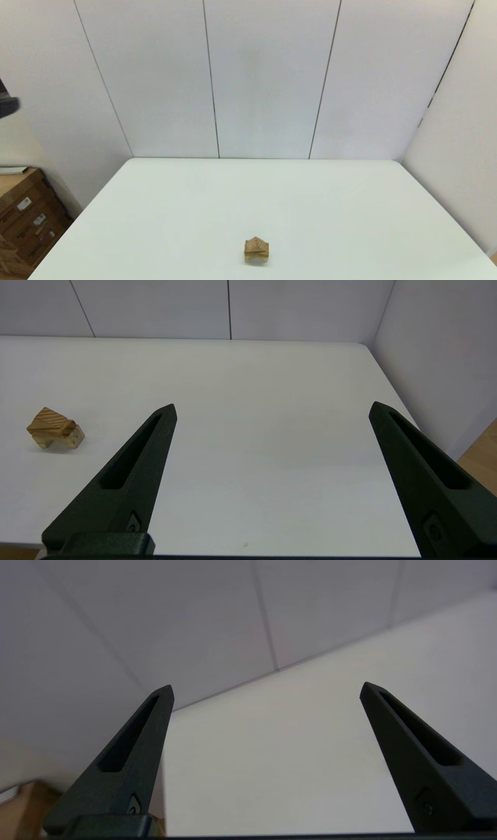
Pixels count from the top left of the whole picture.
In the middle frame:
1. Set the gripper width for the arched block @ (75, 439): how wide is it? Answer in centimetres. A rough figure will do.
Approximately 8 centimetres.
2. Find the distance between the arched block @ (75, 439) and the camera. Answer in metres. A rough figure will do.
Approximately 0.43 metres.
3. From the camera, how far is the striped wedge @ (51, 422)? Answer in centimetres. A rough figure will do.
Approximately 41 centimetres.
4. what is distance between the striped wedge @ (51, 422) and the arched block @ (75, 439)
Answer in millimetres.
Approximately 45 millimetres.
